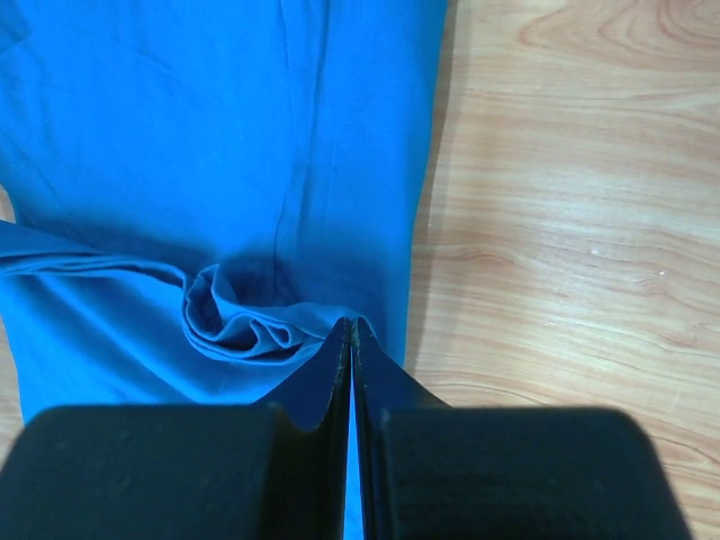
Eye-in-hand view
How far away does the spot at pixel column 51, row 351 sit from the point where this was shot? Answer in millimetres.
237 mm
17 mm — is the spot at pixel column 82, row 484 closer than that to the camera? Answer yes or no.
no
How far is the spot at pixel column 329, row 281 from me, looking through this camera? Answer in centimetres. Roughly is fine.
19 cm
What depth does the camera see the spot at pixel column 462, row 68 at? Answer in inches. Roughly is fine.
6 in
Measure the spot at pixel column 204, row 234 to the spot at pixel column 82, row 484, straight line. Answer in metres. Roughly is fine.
0.18 m
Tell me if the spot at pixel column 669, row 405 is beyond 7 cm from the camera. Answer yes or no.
yes
